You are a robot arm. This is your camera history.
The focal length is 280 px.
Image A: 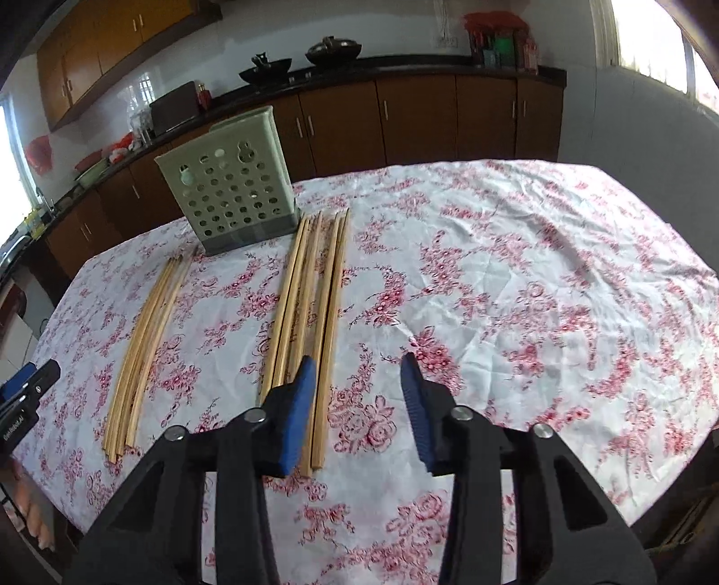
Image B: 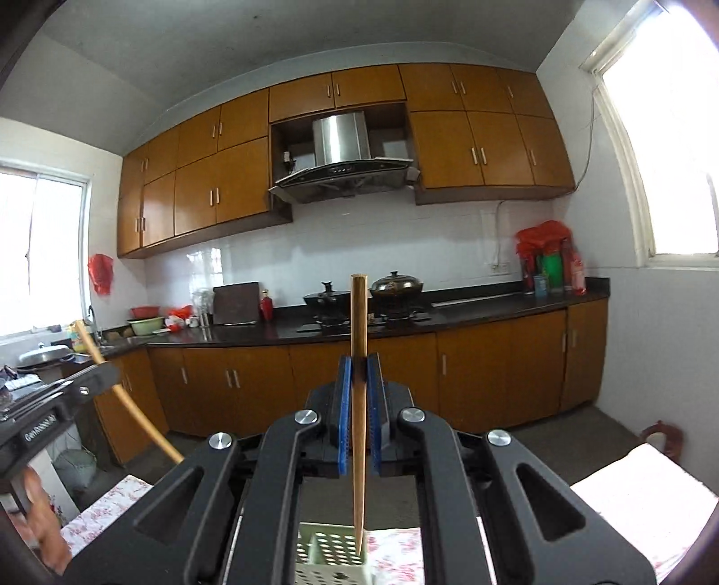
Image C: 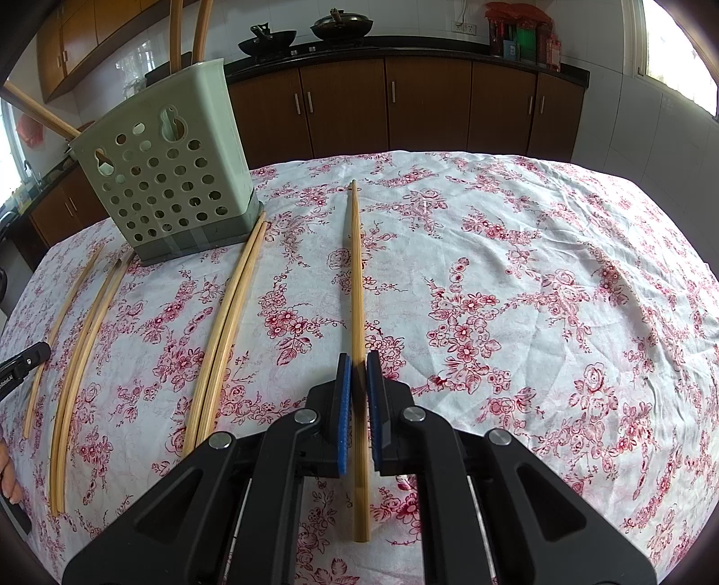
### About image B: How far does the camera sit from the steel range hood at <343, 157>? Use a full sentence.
Seen from the camera, the steel range hood at <343, 157> lies at a depth of 155.9 cm.

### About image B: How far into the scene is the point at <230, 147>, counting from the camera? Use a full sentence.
The camera sees the point at <230, 147> at a depth of 157.2 cm.

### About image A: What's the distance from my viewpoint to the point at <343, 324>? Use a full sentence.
From the lens, the point at <343, 324> is about 21.0 cm away.

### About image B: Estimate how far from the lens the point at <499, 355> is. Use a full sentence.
The camera sees the point at <499, 355> at a depth of 130.1 cm.

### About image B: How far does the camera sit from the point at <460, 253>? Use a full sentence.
The point at <460, 253> has a depth from the camera of 185.5 cm.

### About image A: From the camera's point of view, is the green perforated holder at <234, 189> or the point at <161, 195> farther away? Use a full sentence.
Of the point at <161, 195> and the green perforated holder at <234, 189>, the more remote from the camera is the point at <161, 195>.

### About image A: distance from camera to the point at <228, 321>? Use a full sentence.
The z-distance from the camera to the point at <228, 321> is 22.9 cm.

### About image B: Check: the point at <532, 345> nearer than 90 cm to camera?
no

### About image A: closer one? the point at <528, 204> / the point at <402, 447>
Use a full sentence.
Of the point at <528, 204> and the point at <402, 447>, the camera is closer to the point at <402, 447>.

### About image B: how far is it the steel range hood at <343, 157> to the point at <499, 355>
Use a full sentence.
The real-world distance between the steel range hood at <343, 157> and the point at <499, 355> is approximately 144.8 cm.

